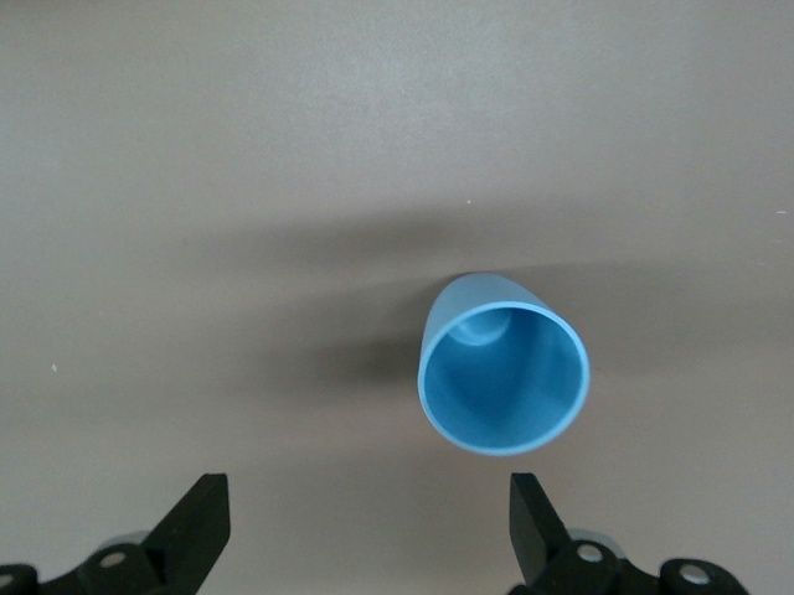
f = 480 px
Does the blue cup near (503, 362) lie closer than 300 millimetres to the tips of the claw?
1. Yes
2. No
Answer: 1
